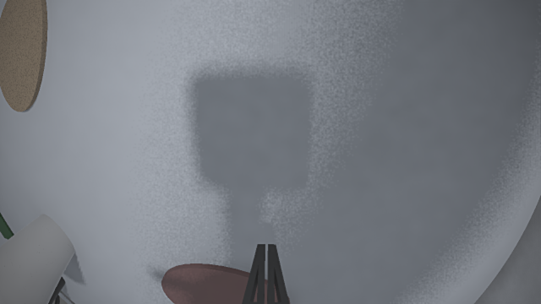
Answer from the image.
- horizontal and vertical fingertip correction for the coaster near (207, 285): left 4.2 centimetres / down 6.8 centimetres
- the point at (322, 276) left-right offset from the fingertips: right 3.5 centimetres
- finger alignment to the point at (411, 21): right 5.7 centimetres / up 8.9 centimetres
- lateral correction for the point at (325, 271): right
- the coaster near (207, 285) depth along approach from fingertips: 2.3 centimetres
- up/down move to align with the point at (325, 271) (tool frame): down 5.0 centimetres
